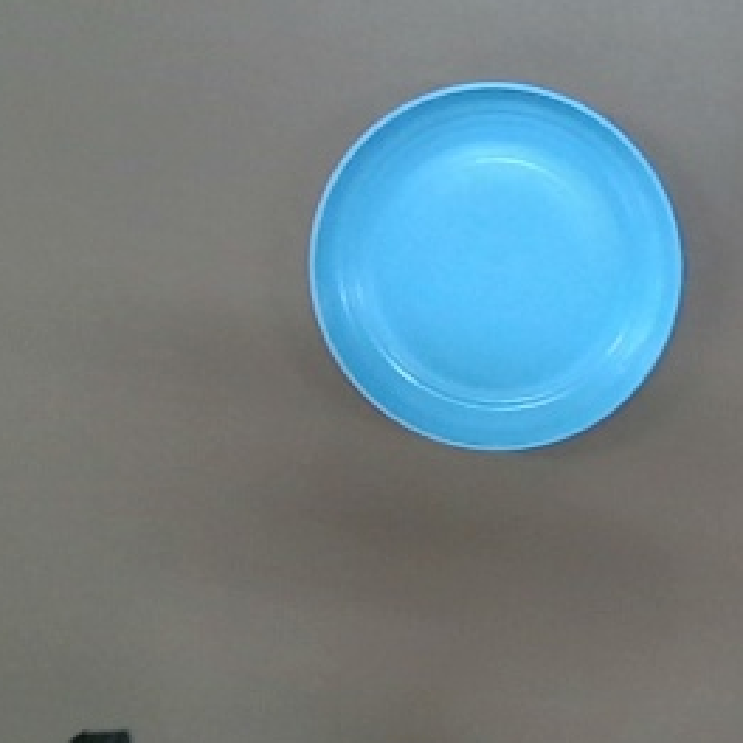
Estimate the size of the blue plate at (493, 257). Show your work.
Actual size ≈ 19.6 cm
Edge pixels: (310, 267), (679, 267)
Apparent size = 679 − 310 = 369 px
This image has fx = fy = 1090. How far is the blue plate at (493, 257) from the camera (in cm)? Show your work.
Depth = focal length × actual size ÷ apparent size = 1090 × 19.6 ÷ 369 = 57.9 cm
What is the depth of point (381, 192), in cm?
58.5
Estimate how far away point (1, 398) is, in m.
0.62
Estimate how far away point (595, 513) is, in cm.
63.1
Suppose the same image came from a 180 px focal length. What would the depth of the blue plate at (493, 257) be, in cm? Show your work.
Depth = focal length × actual size ÷ apparent size = 180 × 19.6 ÷ 369 = 9.6 cm
